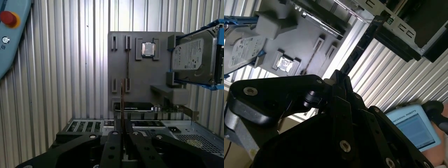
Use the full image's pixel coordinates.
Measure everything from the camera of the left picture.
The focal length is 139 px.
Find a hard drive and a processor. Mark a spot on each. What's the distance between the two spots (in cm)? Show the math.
Hard drive: pixel (192, 57), depth ≈ 28.1 cm
Processor: pixel (148, 49), depth ≈ 35.5 cm
Difference in the image plane ≈ 8.0 cm
Depth difference = 35.5 − 28.1 = 7.4 cm
Distance = √(difference in the image plane² + depth difference²) = √(8.0² + 7.4²) = 10.9 cm
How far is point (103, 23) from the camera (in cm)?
36.2
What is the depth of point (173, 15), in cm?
36.6
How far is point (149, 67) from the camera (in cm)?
37.2
